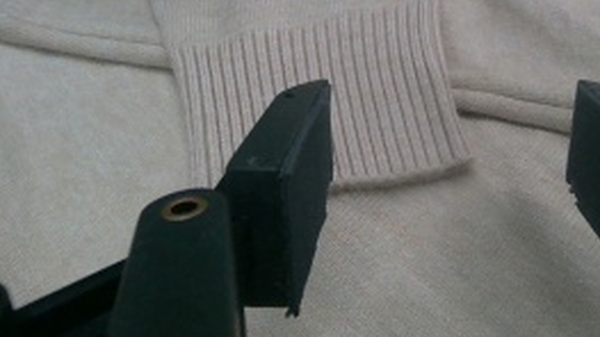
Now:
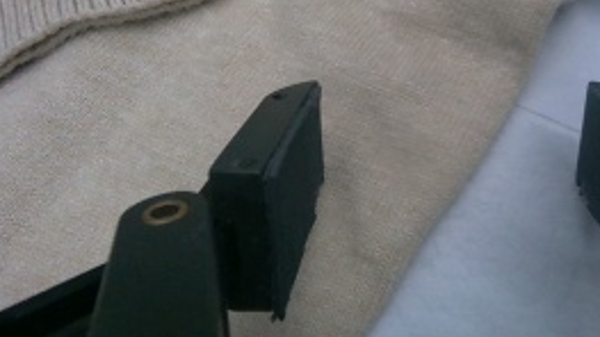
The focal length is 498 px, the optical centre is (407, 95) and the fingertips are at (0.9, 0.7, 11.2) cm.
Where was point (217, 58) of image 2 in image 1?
[456, 242]
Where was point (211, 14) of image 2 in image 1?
[448, 190]
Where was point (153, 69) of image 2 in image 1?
[393, 239]
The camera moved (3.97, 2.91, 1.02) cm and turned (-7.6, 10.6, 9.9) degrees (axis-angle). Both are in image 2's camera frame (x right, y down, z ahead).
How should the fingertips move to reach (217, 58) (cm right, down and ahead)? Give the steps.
Same point in image 1: (456, 242)
Lens distortion: small
Corrected for the turn = (456, 242) rotated by (7.6, -10.6, -9.9) degrees = (382, 170)
Parallax in x = 382 - 217 = 165 px
Pixels from centre = 382 - 407 = -25 px
Depth = (focal length * move right - pixels from centre * move ahead) / parallax = (498 * 3.97 - (-25) * 1.02) / 165 = (1977.06 - (-25.5)) / 165 = 2002.56 / 165 = 12.1 cm
Right of the camera = (x - centre x) * depth / focal length = (217 - 407) * 12.1 / 498 = -4.6 cm
Down from the camera = (y - centre y) * depth / focal length = (58 - 95) * 12.1 / 498 = -0.9 cm
Offset = (right, down, depth) - fingertips = (-4.6, -0.9, 12.1) - (0.9, 0.7, 11.2) = (-5.5, -1.6, 0.9) cm
Between the fingers? no
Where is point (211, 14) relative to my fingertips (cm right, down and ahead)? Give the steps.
Same point in image 1: (448, 190)
Lens distortion: small
Corrected for the turn = (448, 190) rotated by (7.6, -10.6, -9.9) degrees = (366, 123)
Parallax in x = 366 - 211 = 155 px
Pixels from centre = 366 - 407 = -41 px
Depth = (focal length * move right - pixels from centre * move ahead) / parallax = (498 * 3.97 - (-41) * 1.02) / 155 = (1977.06 - (-41.82)) / 155 = 2018.88 / 155 = 13.0 cm
Right of the camera = (x - centre x) * depth / focal length = (211 - 407) * 13.0 / 498 = -5.1 cm
Down from the camera = (y - centre y) * depth / focal length = (14 - 95) * 13.0 / 498 = -2.1 cm
Offset = (right, down, depth) - fingertips = (-5.1, -2.1, 13.0) - (0.9, 0.7, 11.2) = (-6.0, -2.8, 1.8) cm
Between the fingers? no
